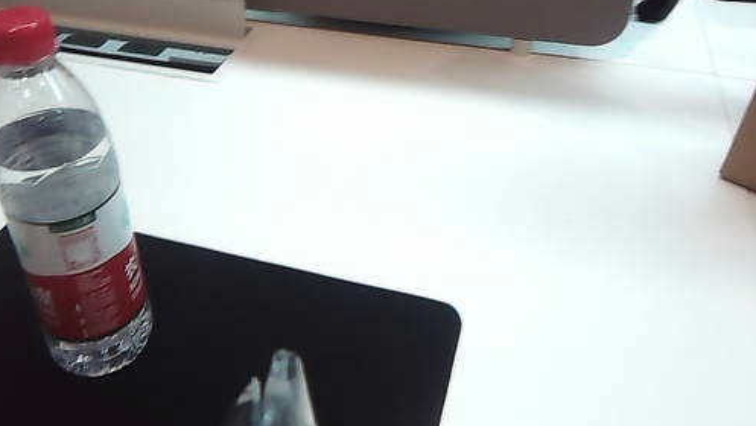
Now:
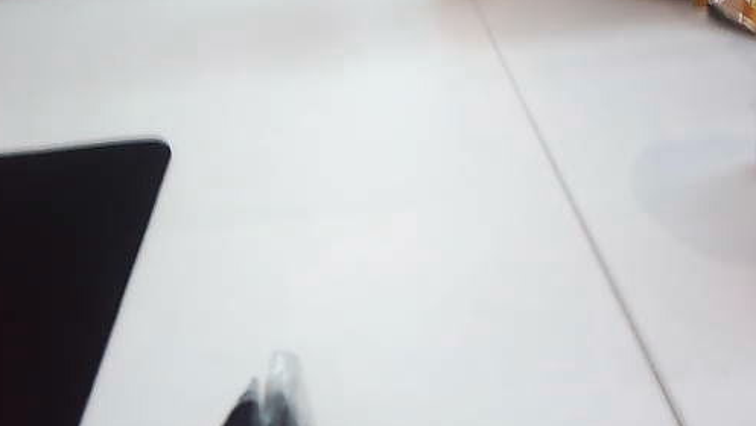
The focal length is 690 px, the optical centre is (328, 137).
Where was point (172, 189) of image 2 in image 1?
[464, 368]
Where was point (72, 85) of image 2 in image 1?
[373, 210]
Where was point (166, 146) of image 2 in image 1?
[458, 315]
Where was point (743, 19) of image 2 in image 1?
out of view
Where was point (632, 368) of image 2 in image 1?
out of view
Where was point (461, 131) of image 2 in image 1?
[734, 396]
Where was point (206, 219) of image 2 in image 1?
[494, 415]
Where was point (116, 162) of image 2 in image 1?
[415, 318]
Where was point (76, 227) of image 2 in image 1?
[387, 382]
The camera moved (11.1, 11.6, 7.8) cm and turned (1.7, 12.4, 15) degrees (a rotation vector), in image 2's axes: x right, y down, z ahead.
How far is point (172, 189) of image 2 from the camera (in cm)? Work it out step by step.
Same point in image 1: (464, 368)
Lens distortion: small
With the camera's turn undone = (464, 368) rotated by (-1.7, -12.4, -15) degrees = (372, 361)
Shift in x = 372 − 172 = 200 px
Pixels from centre = 372 − 328 = 44 px
Depth = (focal length × move right − pixels from centre × move ahead) ÷ shift = (690 × 11.1 − 44 × 7.8) ÷ 200 = (7659 − 343.2) ÷ 200 = 7315.8 ÷ 200 = 36.6 cm
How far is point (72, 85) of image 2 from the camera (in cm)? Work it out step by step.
Same point in image 1: (373, 210)
Lens distortion: small
With the camera's turn undone = (373, 210) rotated by (-1.7, -12.4, -15) degrees = (245, 236)
Shift in x = 245 − 72 = 173 px
Pixels from centre = 245 − 328 = -83 px
Depth = (focal length × move right − pixels from centre × move ahead) ÷ shift = (690 × 11.1 − (-83) × 7.8) ÷ 173 = (7659 − (-647.4)) ÷ 173 = 8306.4 ÷ 173 = 48.0 cm
